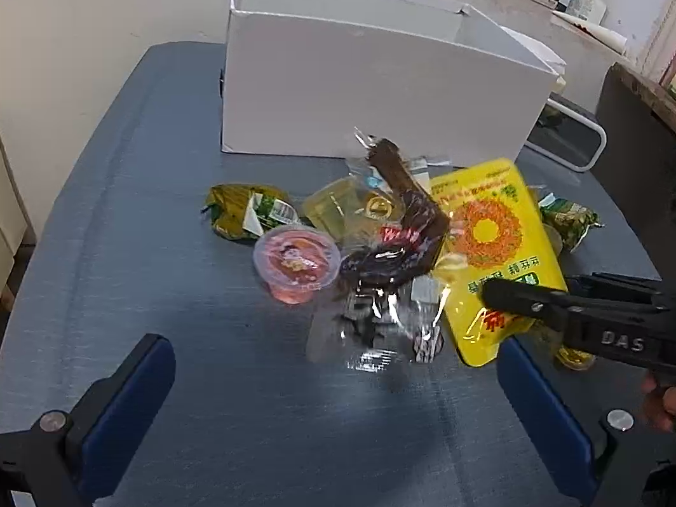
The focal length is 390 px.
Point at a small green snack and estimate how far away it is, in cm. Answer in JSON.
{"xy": [242, 211], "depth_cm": 22.4}
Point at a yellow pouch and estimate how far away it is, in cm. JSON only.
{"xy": [485, 200], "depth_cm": 25.5}
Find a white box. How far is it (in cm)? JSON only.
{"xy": [326, 54], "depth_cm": 25.7}
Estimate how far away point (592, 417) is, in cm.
6.4
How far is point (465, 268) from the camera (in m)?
0.233
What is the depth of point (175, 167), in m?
0.283
